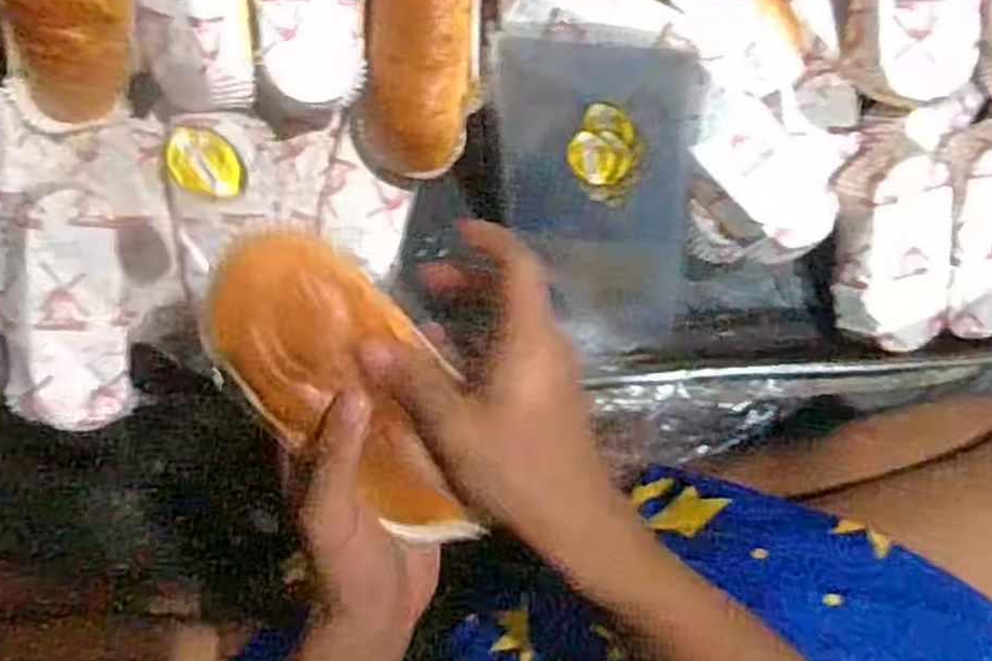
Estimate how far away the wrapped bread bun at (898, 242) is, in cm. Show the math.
Edge pixels: (900, 133), (888, 351)
Physical span ≈ 14.5 cm
Apparent span = √((900 − 888)² + (351 − 133)²) = 218 px
Focal length ≈ 820 px
Distance from the camera = focal length × physical span ÷ apparent span = 820 × 14.5 ÷ 218 = 54.5 cm
